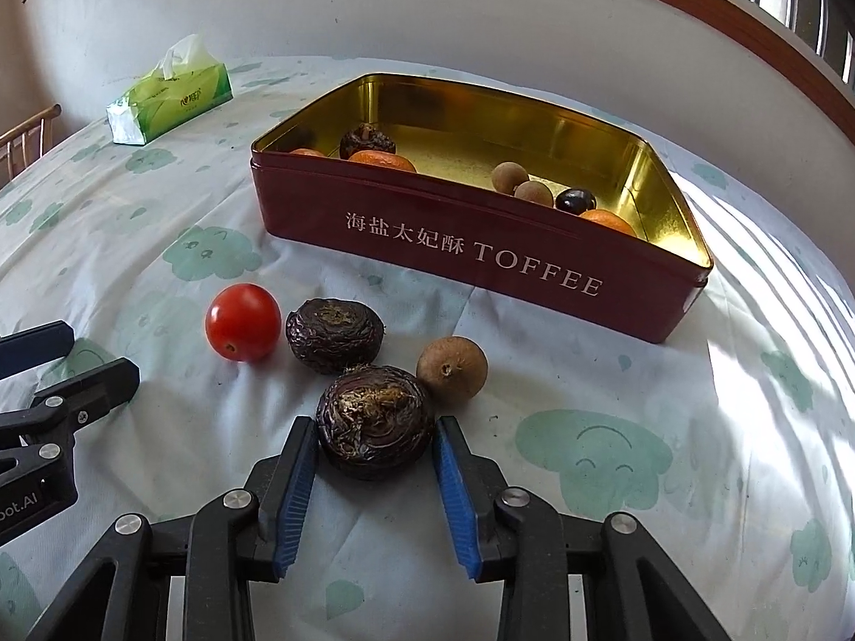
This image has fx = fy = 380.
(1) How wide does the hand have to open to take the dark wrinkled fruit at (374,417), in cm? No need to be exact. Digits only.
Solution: 4
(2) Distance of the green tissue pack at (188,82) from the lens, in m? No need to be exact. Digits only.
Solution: 0.32
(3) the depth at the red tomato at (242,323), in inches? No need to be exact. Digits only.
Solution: 5
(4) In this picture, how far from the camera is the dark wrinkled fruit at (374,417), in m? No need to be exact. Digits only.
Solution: 0.11
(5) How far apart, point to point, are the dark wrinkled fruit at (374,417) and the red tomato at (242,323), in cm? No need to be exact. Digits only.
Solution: 6
